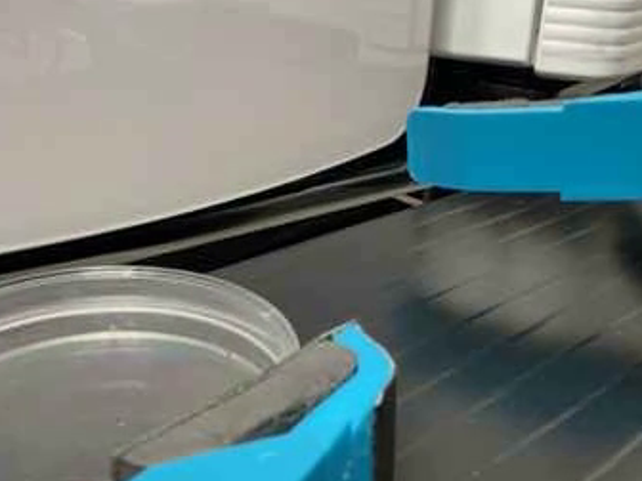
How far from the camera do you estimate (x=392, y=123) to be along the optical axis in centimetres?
39.1

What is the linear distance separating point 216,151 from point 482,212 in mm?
108

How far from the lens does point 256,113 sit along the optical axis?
32.3 cm

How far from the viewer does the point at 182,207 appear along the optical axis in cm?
30.7

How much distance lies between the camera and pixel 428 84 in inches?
17.27

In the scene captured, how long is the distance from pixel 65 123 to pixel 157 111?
0.113 ft

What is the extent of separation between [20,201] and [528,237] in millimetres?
177

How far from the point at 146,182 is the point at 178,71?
0.039 meters

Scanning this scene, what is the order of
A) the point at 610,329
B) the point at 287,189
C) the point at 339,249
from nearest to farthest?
1. the point at 610,329
2. the point at 339,249
3. the point at 287,189

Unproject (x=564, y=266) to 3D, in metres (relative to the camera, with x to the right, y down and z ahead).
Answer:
(0.084, 0.009, 0.294)

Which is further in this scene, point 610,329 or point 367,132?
point 367,132

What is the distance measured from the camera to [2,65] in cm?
24.4

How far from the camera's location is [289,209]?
34.9cm

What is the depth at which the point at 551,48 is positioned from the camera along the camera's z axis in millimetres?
399

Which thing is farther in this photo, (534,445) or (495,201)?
(495,201)

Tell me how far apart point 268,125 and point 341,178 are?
0.192 ft

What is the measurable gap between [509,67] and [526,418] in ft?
0.836

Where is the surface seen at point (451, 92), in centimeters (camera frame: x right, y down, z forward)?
(6.7, -7.6, 44.3)

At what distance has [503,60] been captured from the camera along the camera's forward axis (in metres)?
0.415

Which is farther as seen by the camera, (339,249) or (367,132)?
(367,132)

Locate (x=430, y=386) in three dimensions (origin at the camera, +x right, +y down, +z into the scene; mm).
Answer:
(28, 37, 215)

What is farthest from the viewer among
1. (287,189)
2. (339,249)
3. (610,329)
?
(287,189)

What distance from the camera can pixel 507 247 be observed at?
30.7 centimetres
